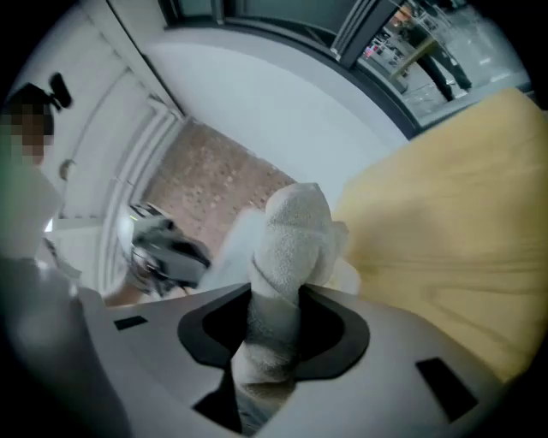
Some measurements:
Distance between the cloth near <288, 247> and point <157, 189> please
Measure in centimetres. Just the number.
206.9
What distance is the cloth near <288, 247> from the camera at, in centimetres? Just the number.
10.2
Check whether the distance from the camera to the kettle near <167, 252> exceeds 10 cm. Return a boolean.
True
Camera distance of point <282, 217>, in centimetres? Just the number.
11.0
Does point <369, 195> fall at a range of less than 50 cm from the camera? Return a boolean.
True
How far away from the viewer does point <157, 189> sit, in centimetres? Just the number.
137.4
